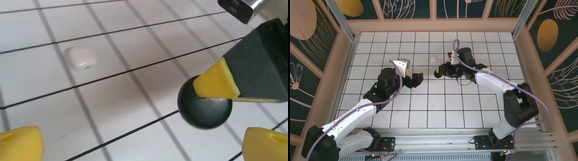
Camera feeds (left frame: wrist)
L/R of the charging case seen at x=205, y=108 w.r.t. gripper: right
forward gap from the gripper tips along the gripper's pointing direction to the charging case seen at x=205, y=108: 9.5 centimetres
